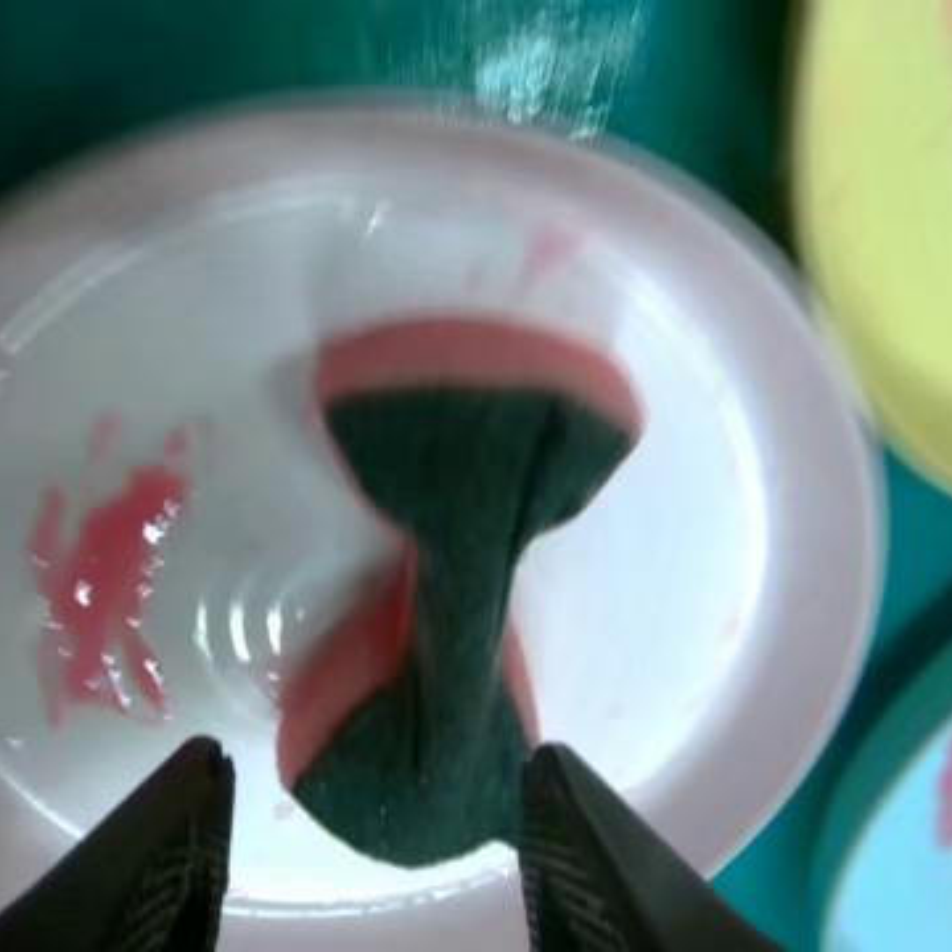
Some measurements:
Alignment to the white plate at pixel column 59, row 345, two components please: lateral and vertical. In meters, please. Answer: 0.050 to the left and 0.032 up
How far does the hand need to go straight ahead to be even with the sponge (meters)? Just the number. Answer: 0.040
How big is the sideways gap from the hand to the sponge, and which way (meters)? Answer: 0.010 to the right
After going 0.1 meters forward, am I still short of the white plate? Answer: nope
